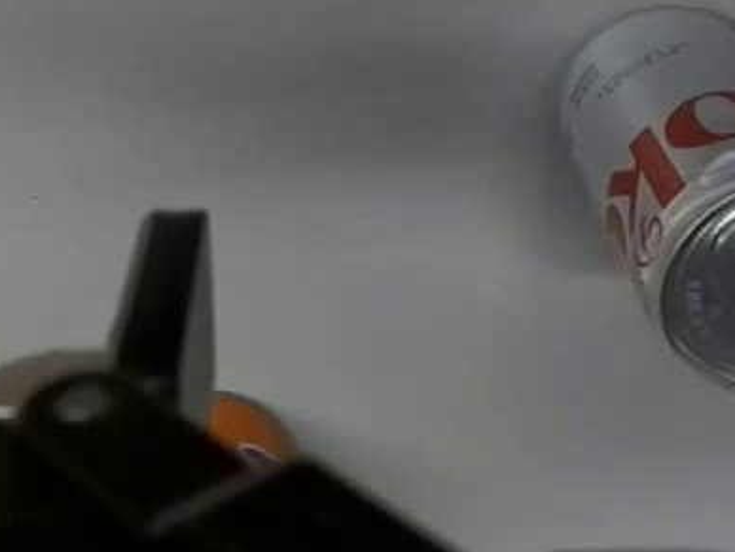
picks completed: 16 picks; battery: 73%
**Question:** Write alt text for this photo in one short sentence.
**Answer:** A black gripper partly hides an orange object, with a silver can with red lettering lying nearby on a pale surface.

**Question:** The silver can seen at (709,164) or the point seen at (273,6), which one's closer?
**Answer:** The silver can

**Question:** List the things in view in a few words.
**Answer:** Silver can, orange object, black gripper, pale surface

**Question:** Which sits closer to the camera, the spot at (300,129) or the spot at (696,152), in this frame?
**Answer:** The spot at (696,152)

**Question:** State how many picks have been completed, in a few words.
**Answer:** 16 picks

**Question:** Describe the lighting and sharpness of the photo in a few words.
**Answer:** Dim and somewhat blurry

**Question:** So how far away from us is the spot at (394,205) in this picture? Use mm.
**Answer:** 404 mm

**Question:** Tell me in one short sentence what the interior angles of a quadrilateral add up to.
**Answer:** The interior angles of a quadrilateral add up to 360 degrees.

